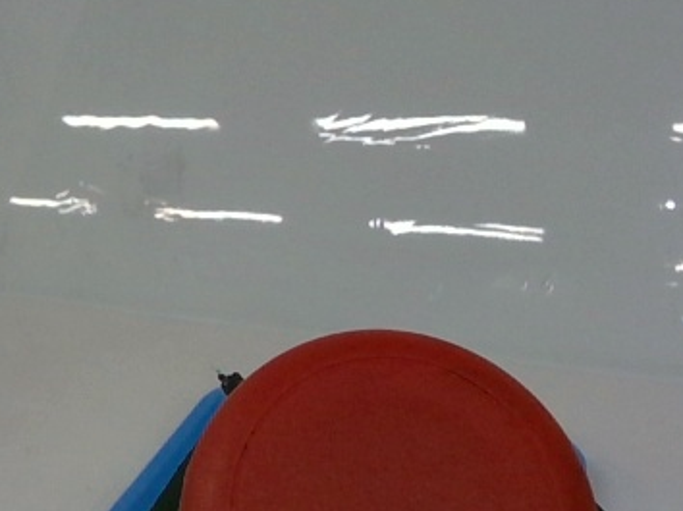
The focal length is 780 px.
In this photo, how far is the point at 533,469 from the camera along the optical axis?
0.07 metres

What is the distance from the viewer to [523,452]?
7.1 centimetres

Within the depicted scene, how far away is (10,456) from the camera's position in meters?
0.71

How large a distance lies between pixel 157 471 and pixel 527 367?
0.37m

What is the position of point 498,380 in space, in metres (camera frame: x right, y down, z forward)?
(0.015, 0.012, 0.075)

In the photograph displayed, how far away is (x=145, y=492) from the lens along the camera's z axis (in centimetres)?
59.7

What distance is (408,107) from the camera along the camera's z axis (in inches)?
32.36

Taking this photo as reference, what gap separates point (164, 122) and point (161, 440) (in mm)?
403

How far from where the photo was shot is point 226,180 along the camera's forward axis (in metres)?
0.90

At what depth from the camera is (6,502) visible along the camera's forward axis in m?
0.65

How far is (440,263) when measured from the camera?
81.7 centimetres

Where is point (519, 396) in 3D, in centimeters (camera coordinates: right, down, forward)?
(1.7, 1.4, 7.5)

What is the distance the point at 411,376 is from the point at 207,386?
0.74 m

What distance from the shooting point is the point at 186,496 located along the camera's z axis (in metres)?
0.07

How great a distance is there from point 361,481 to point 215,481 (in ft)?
0.04

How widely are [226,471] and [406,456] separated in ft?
0.05

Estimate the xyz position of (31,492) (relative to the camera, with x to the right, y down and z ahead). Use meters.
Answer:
(-0.273, 0.209, 0.657)
